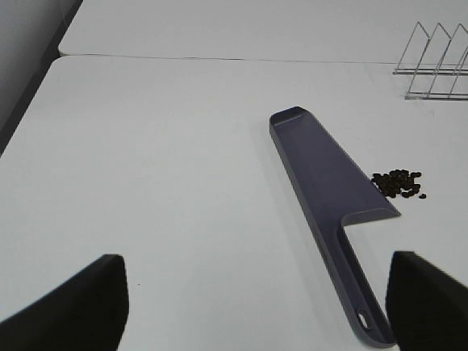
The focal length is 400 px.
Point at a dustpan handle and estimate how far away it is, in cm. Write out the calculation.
Pixel: (358, 303)
Endpoints: (329, 240), (381, 347)
Size in pixels = √((381 - 329)² + (347 - 240)²) = 119 px
True size ≈ 11.5 cm
Depth = focal length × true size / size in pixels = 400 × 11.5 / 119 = 38.7 cm
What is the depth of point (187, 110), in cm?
55.7
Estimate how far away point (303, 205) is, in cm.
45.0
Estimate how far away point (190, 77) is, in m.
0.610
